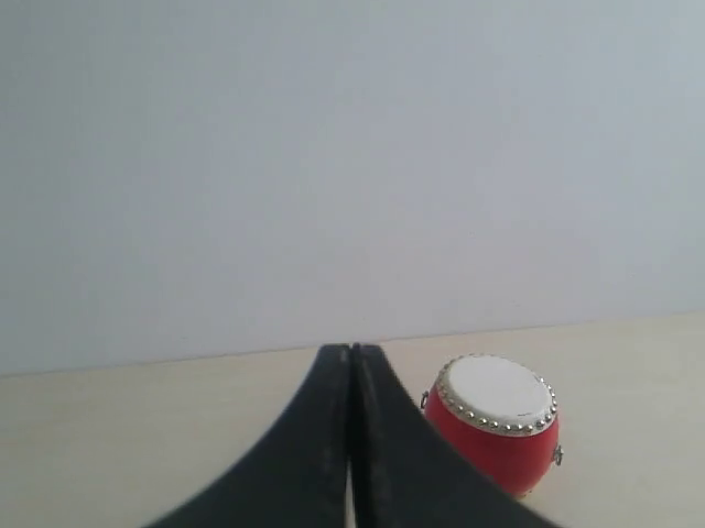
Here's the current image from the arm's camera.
[request] Roughly how far is pixel column 638, row 384 from pixel column 615, row 209 in the actual scene? Round it.
[reply] Approximately 24 cm.
[request] Looking at this photo, is pixel column 615, row 209 farther from the camera than pixel column 34, row 204? Yes or no?
[reply] yes
[request] need distance pixel column 34, row 204 to pixel column 607, row 329
Round it.
[reply] Somewhere around 81 cm.
